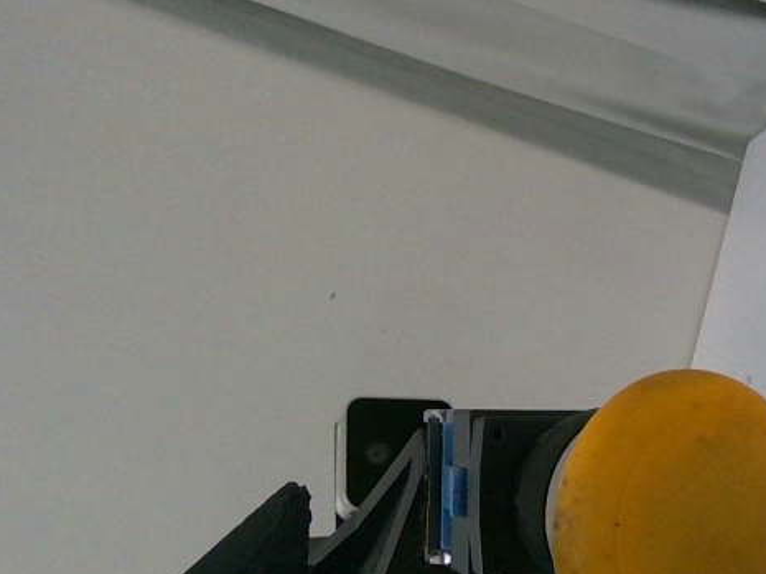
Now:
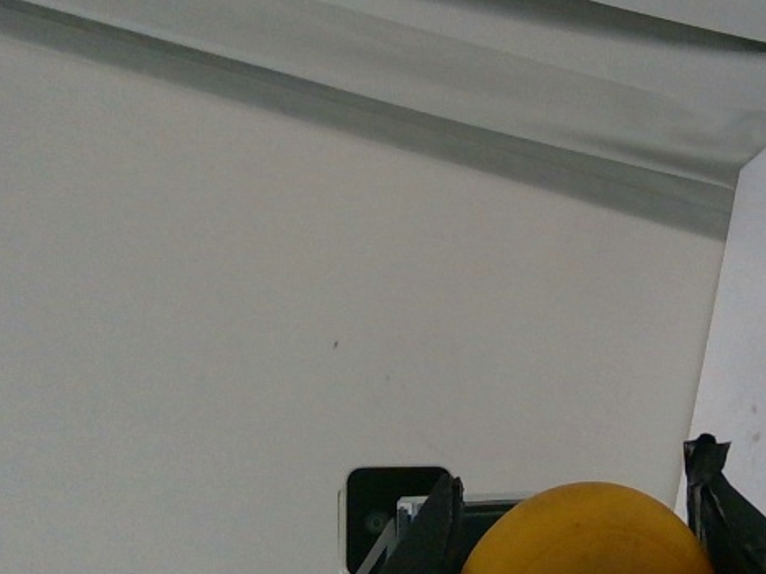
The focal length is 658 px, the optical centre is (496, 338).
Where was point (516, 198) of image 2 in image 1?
[522, 158]
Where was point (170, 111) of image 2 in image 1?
[172, 47]
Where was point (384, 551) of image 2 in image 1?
[409, 464]
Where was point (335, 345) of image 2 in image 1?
[332, 297]
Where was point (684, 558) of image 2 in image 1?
moved
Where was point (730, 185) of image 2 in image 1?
[737, 157]
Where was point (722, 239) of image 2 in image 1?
[725, 212]
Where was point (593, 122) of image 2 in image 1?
[605, 84]
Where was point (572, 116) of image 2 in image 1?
[584, 76]
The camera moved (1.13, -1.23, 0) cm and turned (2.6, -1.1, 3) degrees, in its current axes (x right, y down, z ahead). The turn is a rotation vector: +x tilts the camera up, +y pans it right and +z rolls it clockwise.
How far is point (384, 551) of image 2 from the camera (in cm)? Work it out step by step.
Same point in image 1: (409, 464)
Lens distortion: small
With the camera's turn undone = (409, 464) rotated by (-2.6, 1.1, -3) degrees = (429, 499)
Parallax in y = 499 - 551 = -52 px
Pixels from centre = 499 - 338 = 161 px
Depth = (focal length · move down - pixels from centre · move ahead) / parallax = (658 · (-1.23) - 161 · 0) / (-52) = (-809.34 - 0) / (-52) = -809.34 / (-52) = 15.6 cm
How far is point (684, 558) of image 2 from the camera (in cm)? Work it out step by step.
Same point in image 1: it moved, so can't triangulate
Depth ≈ 8.2 cm
